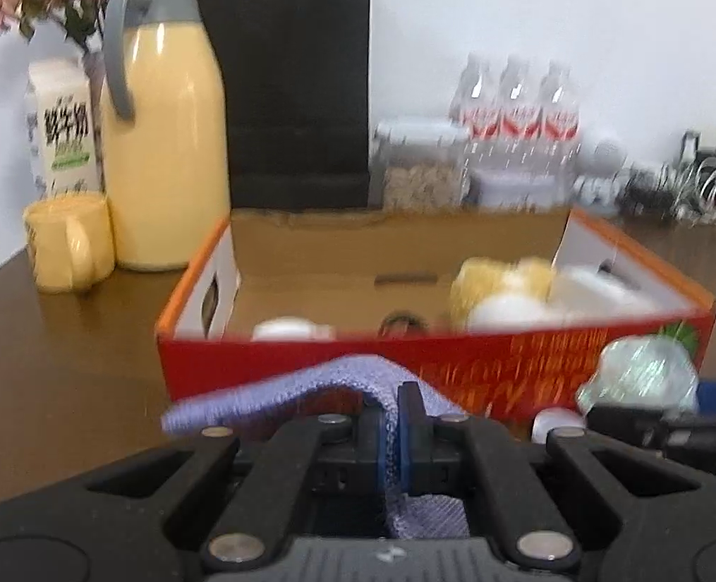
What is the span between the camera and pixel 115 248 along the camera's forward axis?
532mm

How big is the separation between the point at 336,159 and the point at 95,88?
322 mm

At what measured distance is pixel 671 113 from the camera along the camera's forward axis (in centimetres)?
75.1

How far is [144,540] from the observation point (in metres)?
0.060

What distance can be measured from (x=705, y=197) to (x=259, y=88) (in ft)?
2.318

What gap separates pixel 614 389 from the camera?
0.211m

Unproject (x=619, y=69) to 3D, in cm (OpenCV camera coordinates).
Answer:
(41.6, -35.4, 71.8)

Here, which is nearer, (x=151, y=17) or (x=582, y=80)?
(x=151, y=17)

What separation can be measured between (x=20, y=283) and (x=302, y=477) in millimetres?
546

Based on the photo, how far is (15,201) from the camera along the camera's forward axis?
732 millimetres

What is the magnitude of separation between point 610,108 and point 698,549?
2.783 ft

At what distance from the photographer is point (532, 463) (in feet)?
0.293

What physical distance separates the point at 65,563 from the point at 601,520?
0.242 feet

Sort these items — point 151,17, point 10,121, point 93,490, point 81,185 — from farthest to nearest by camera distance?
point 10,121 > point 81,185 > point 151,17 > point 93,490

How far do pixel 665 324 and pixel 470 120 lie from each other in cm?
49.7

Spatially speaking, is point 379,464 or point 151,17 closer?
point 379,464

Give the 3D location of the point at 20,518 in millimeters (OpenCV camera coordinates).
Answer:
(-48, 33, 59)

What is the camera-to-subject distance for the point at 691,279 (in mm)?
500

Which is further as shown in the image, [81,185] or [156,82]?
[81,185]

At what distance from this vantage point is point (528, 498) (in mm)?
71

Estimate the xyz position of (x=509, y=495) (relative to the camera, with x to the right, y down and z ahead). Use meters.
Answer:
(0.022, 0.030, 0.071)

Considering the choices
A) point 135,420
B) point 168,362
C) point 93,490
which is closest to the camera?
point 93,490

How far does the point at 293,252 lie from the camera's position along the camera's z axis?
1.557 feet
